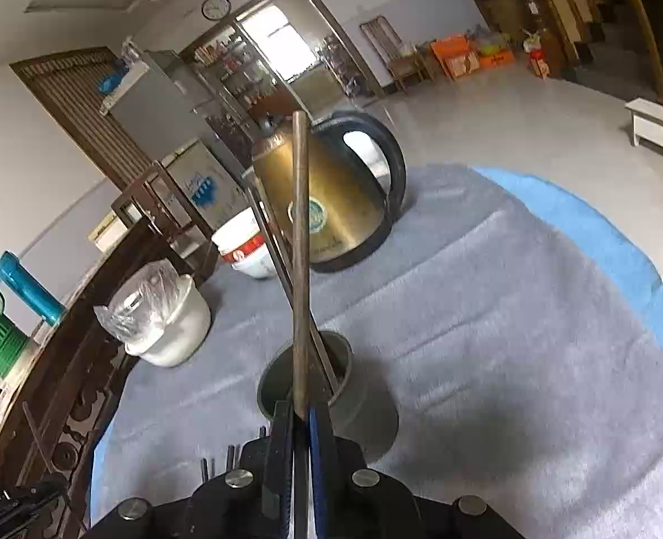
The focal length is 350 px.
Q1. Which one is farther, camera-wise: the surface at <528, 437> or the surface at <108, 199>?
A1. The surface at <108, 199>, by depth.

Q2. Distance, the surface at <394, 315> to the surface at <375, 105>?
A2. Roughly 13.5 ft.

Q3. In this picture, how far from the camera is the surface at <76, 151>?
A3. The camera is 6.3 ft from the surface at <76, 151>.

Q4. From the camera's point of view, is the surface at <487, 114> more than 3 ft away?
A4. yes

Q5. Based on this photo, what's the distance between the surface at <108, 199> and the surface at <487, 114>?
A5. Roughly 9.1 ft.

